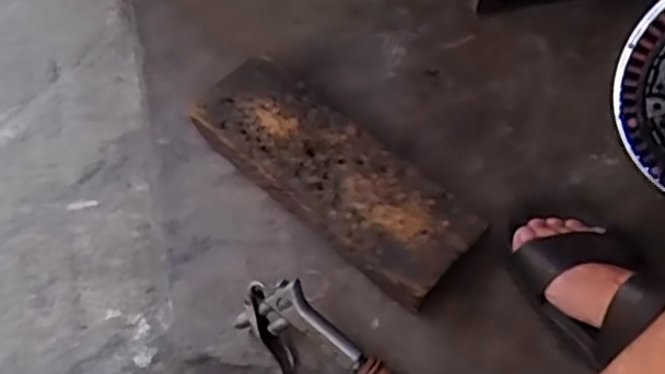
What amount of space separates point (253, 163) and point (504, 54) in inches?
12.29

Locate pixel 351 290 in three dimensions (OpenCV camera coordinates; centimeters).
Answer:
(1.8, 9.7, 65.6)

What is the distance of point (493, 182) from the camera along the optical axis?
0.708m

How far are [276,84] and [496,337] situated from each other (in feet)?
1.060

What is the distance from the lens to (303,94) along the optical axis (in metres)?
0.702

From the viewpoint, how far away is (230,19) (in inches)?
33.10

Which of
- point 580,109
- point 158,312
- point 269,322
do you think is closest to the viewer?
point 269,322

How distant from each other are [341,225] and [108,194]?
266 millimetres

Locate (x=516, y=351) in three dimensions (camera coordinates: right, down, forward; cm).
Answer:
(16.6, 14.8, 62.9)

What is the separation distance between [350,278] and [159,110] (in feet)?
0.933

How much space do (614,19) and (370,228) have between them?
41.4cm

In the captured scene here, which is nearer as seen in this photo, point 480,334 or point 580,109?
point 480,334

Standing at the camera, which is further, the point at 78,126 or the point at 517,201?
the point at 78,126

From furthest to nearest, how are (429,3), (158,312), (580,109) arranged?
(429,3) → (580,109) → (158,312)

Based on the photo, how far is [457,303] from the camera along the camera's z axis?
64.4 cm

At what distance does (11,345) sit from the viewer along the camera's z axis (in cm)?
67.9

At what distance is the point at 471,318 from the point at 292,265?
0.174 meters

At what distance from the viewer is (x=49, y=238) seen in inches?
28.67

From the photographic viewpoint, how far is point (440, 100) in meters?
0.760

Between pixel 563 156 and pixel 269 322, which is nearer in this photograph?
pixel 269 322

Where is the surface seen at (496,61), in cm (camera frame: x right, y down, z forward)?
(18.0, -13.8, 76.7)

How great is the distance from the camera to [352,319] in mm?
642

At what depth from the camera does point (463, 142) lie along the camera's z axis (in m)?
0.727
